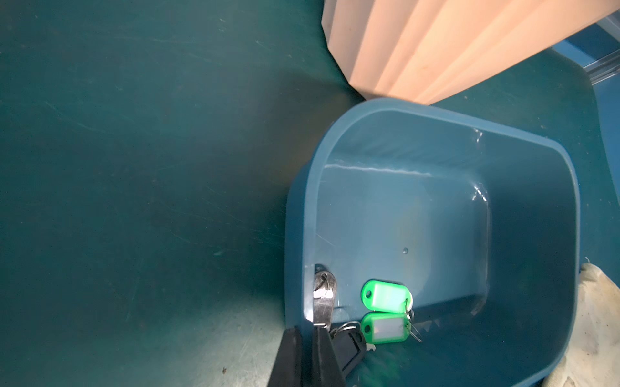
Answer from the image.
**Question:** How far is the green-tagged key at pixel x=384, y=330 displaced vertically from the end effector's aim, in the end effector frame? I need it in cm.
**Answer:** down: 7.6 cm

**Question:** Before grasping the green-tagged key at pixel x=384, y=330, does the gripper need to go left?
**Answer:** no

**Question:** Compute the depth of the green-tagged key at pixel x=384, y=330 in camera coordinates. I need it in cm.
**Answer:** 17.4 cm

